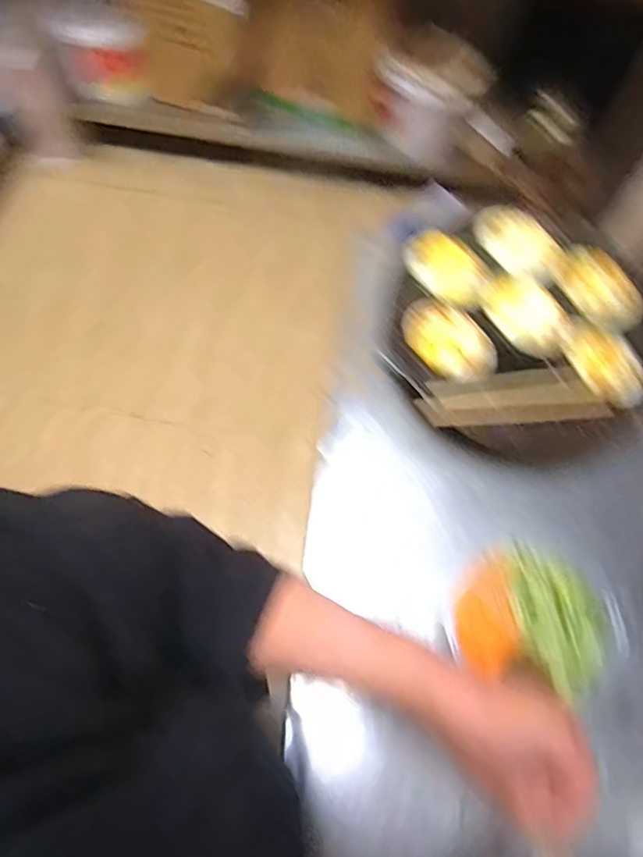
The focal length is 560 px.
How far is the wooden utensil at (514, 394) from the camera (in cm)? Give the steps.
Edge pixels: (418, 410), (602, 398)
Real span ~ 19.3 cm
Span in the image = sqrt((602 - 418)**2 + (410 - 398)**2) = 184 px
Distance = focal length * real span / span in the image = 560 * 19.3 / 184 = 58.7 cm
